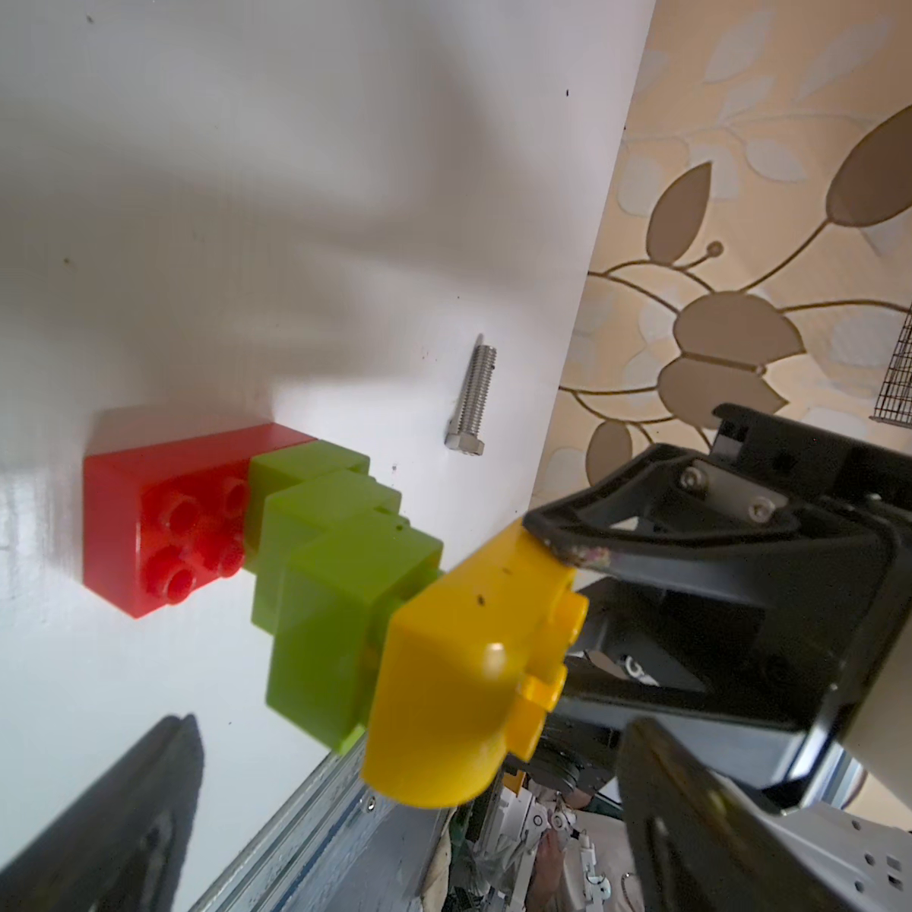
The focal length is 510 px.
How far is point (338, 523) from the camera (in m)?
0.11
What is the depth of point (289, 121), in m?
0.14
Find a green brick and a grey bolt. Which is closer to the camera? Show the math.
Green brick: at (369, 565), depth ≈ 9.7 cm
Grey bolt: at (460, 438), depth ≈ 30.5 cm
Compare the depths: 9.7 < 30.5
Answer: green brick
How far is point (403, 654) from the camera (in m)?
0.08
